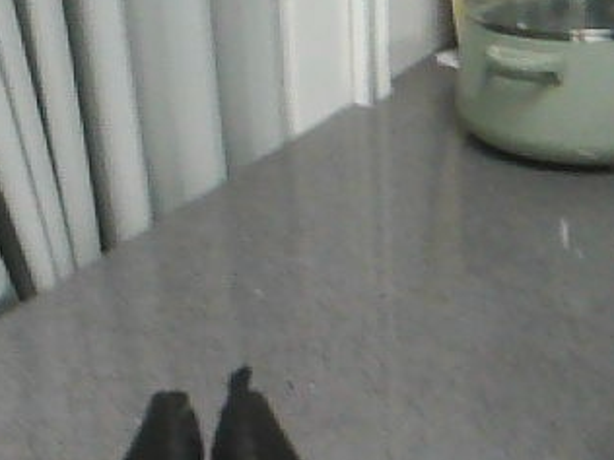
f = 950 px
how far away is pixel <86, 92> from the camera in this shot
Give it in centimetres.
About 82.5 cm.
If I'm looking through this camera, how far away is pixel <434, 49>? Give it in centimetres.
The camera is 129.0 cm from pixel <434, 49>.
Which is at a greater distance from the camera, pixel <187, 408> or pixel <341, 134>?
That's pixel <341, 134>.
Which has the lower depth value, pixel <292, 307> or pixel <216, 115>?
That would be pixel <292, 307>.
How far from the camera would you say pixel <257, 346> is? Give it in centimetres.
71.3 cm, roughly.
